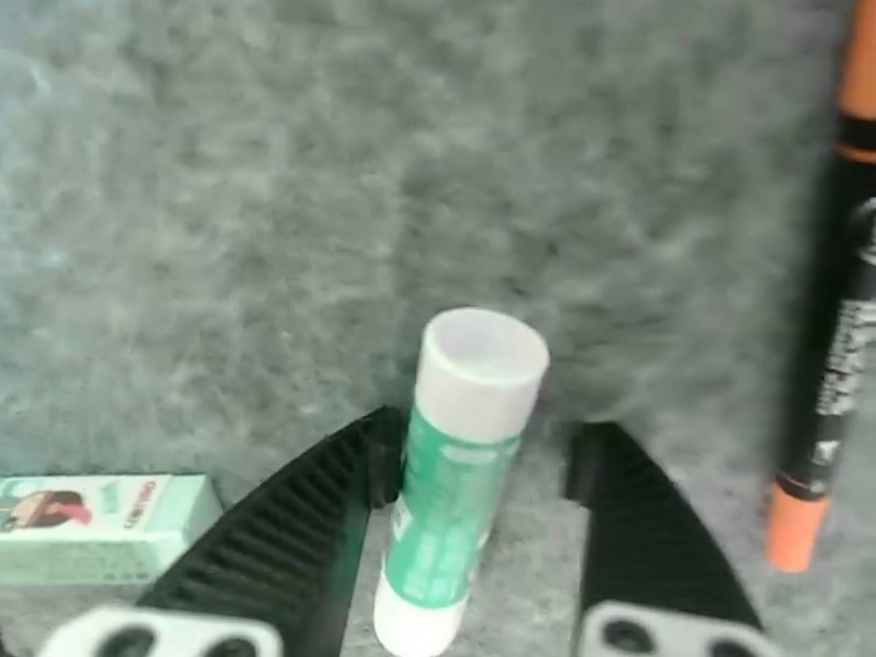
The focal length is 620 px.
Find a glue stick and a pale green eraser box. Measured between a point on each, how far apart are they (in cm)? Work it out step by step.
Glue stick: pixel (452, 507), depth: about 10.6 cm
Pale green eraser box: pixel (103, 526), depth: about 11.6 cm
Gap across the image: about 6.6 cm
Depth gap = 11.6 - 10.6 = 1.0 cm
Straight-line distance = sqrt(gap across the image^2 + depth gap^2) = sqrt(6.6^2 + 1.0^2) = 6.7 cm
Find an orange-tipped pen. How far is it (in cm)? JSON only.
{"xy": [835, 329], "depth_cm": 9.7}
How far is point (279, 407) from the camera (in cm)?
11.7
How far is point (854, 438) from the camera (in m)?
0.124
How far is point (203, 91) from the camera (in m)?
0.086
